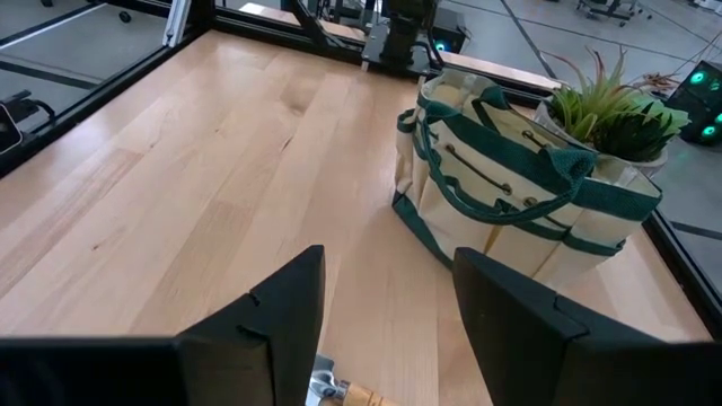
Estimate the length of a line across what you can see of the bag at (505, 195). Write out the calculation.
Actual size: about 20.1 cm
Edges: (398, 130), (607, 257)
Size in pixels = sqrt((607 - 398)^2 + (257 - 130)^2) = 245 px
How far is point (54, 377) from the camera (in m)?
0.035
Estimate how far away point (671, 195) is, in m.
2.156
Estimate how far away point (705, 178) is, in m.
2.399
